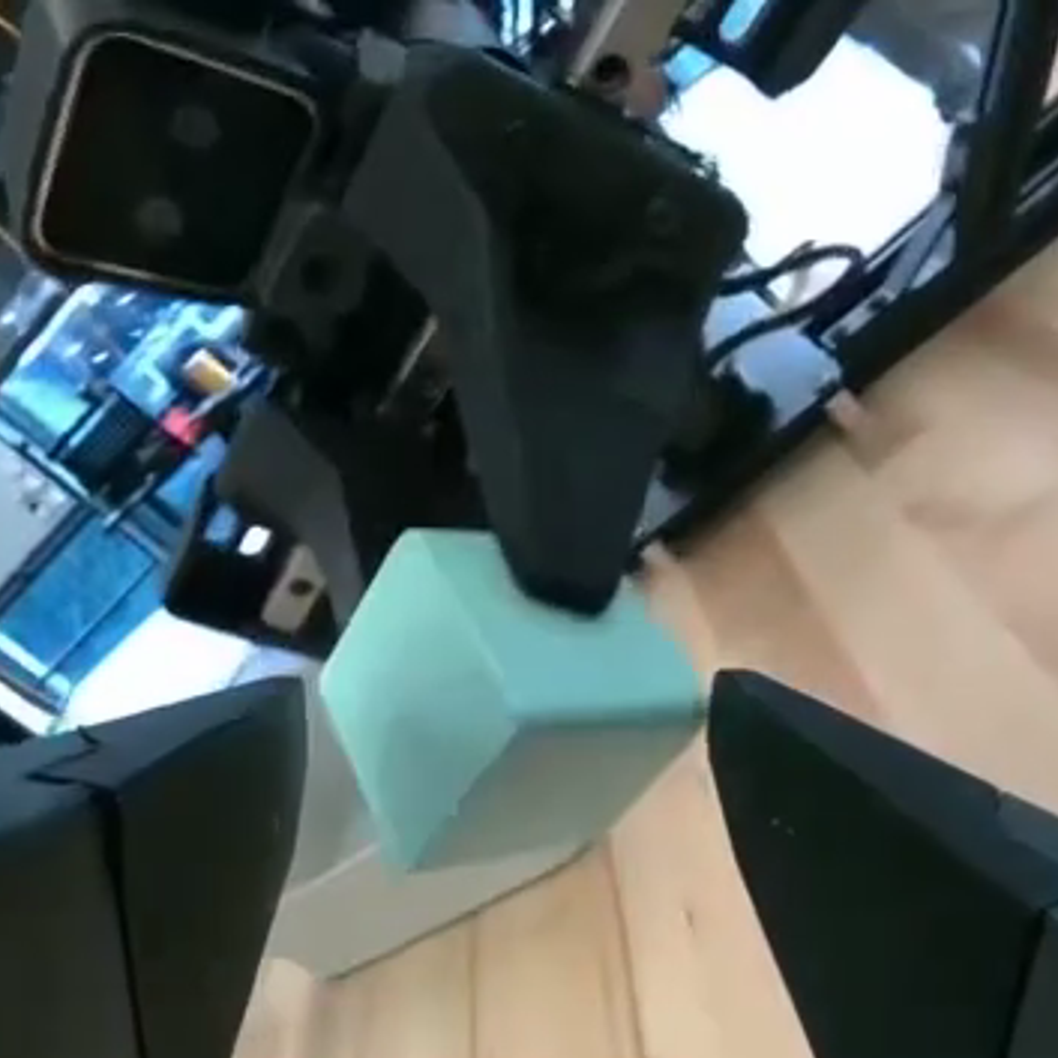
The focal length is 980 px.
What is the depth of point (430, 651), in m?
0.107
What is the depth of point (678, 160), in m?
0.149
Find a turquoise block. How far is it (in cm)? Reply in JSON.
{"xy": [493, 705], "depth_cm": 9.8}
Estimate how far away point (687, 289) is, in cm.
15.0
